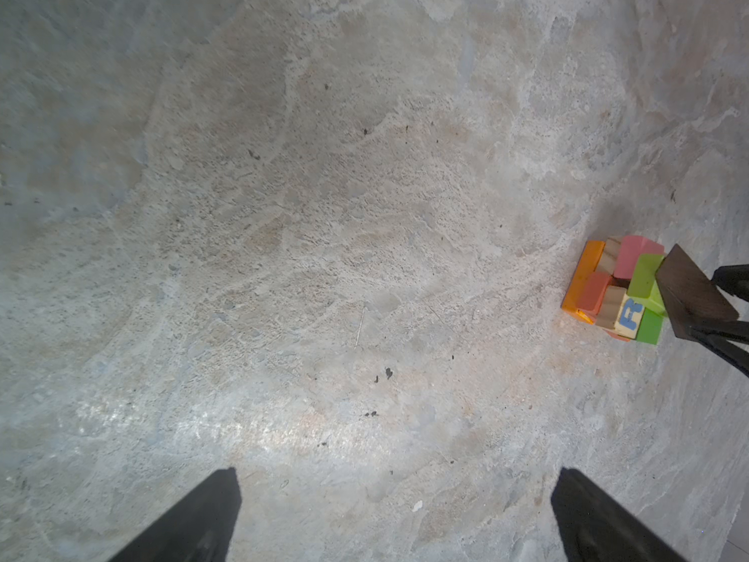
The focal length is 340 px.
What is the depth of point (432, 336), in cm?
22.4
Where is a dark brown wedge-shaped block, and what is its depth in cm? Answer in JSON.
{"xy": [692, 297], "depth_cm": 23.3}
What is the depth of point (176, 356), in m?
0.158
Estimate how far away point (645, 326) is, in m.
0.261
